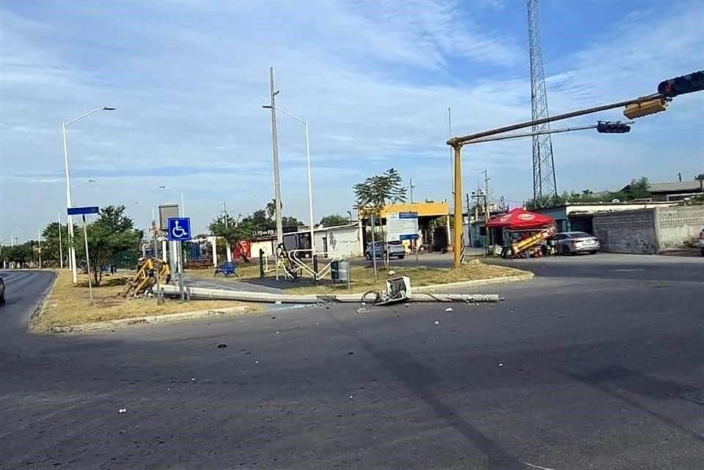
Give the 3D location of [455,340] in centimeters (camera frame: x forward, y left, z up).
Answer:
(1114, -173, -175)

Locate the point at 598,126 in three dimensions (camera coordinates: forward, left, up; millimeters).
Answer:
(20922, -7713, 3381)

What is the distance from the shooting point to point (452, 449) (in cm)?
554

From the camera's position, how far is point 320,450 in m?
5.68

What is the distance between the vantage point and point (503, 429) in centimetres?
606

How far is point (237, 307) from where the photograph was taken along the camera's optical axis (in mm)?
18328

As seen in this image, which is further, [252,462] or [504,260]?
[504,260]

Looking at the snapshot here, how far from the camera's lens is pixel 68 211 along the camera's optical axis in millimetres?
21766

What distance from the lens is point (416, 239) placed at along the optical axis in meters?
51.4

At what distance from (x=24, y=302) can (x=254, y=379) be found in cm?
2304

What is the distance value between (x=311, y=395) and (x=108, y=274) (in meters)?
43.7

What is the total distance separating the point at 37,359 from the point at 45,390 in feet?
10.3

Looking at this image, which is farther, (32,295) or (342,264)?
(32,295)

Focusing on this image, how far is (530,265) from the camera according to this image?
33188mm

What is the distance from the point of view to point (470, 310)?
15.4 metres

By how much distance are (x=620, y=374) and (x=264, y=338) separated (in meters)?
6.70

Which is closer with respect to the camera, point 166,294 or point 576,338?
point 576,338

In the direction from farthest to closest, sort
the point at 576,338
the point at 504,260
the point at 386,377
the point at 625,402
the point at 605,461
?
the point at 504,260
the point at 576,338
the point at 386,377
the point at 625,402
the point at 605,461

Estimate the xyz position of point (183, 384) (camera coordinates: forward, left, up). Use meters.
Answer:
(8.71, 2.19, -1.94)

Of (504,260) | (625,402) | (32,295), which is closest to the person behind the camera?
(625,402)

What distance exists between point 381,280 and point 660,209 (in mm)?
19140

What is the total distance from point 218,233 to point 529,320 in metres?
41.7

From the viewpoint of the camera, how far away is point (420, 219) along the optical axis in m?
76.4
